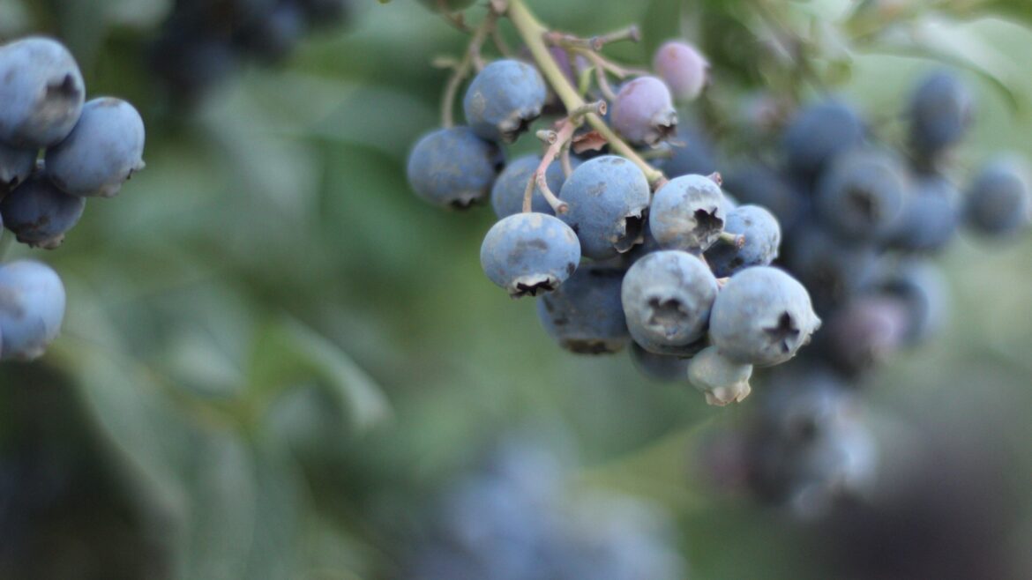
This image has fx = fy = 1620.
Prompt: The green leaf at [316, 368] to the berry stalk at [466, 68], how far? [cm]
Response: 9.9

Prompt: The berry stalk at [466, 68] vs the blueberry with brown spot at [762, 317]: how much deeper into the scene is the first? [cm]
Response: 3.6

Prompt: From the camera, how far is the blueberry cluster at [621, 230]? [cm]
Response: 21.5

